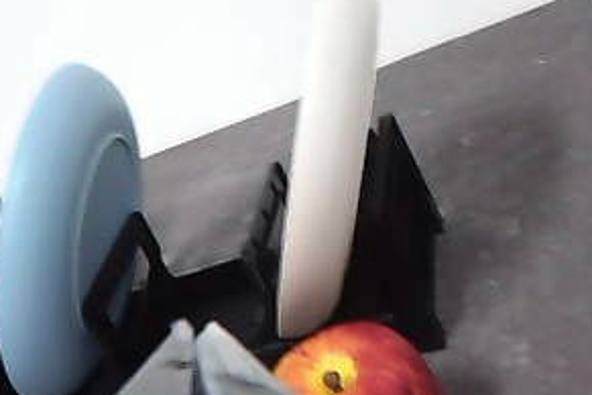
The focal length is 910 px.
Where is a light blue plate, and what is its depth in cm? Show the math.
Position in the image: (74, 172)
Opposite edges: (18, 393), (105, 79)
Apparent size = √((105 - 18)² + (393 - 79)²) = 326 px
Actual size ≈ 17.7 cm
Depth = focal length · actual size / apparent size = 910 · 17.7 / 326 = 49.4 cm
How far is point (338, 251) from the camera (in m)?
0.412
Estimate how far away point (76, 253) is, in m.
0.472
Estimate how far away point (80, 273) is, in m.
0.485
